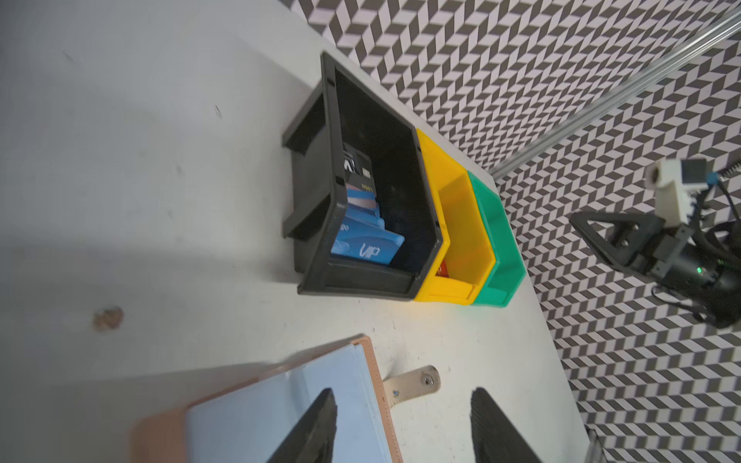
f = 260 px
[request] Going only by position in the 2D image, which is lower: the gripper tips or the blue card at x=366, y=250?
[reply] The gripper tips
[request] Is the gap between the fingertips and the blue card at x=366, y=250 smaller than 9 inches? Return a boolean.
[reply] True
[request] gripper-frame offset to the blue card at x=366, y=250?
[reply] 0.9 inches to the left / 0.8 inches down / 5.8 inches forward
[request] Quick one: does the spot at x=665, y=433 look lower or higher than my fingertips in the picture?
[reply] Lower
